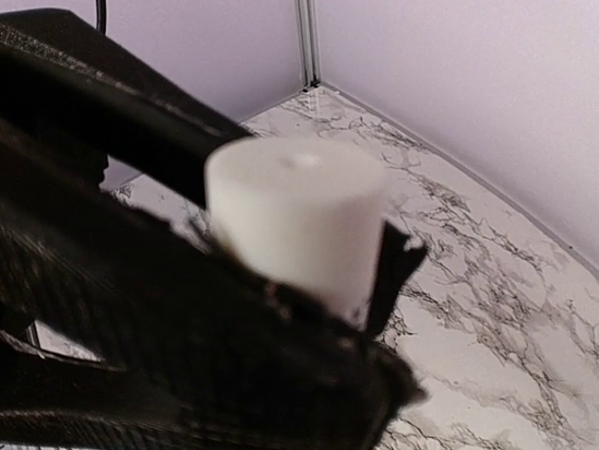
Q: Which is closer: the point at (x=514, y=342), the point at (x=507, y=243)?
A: the point at (x=514, y=342)
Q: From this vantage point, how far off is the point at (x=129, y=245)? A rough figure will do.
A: 3 centimeters
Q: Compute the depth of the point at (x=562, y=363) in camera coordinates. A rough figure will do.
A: 37 centimeters
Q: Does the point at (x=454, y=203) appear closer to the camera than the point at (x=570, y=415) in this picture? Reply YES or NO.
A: NO
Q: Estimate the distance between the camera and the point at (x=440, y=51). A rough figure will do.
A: 55 centimeters
